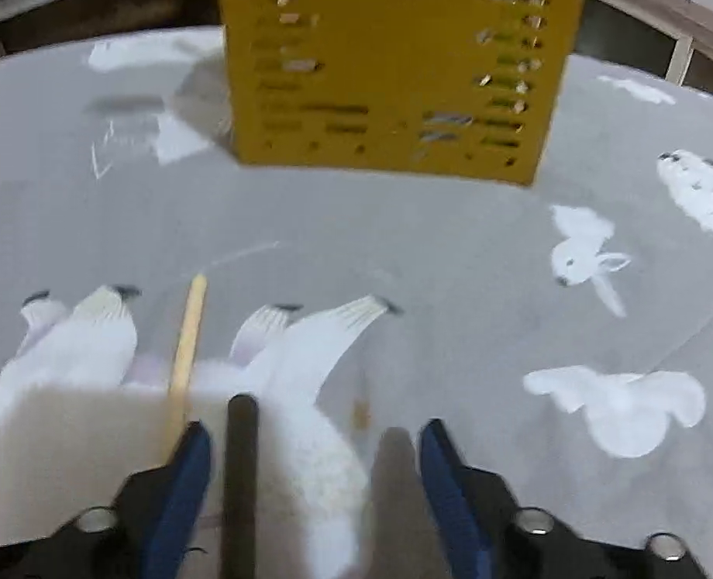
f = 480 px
What distance is the point at x=489, y=515 from the camera at? Report lengths in m. No need to be exact. Format: JSON -> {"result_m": 0.08}
What's the distance to the point at x=702, y=403 from the camera position? Report lengths in m. No need to be exact. Format: JSON -> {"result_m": 0.15}
Is it the point at x=587, y=532 or the point at x=20, y=153 that's closer to the camera? Format: JSON -> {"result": "point at x=587, y=532"}
Distance of the point at x=621, y=180 from the lens? Report lengths in m. No need to be exact. Format: JSON -> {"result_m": 0.24}
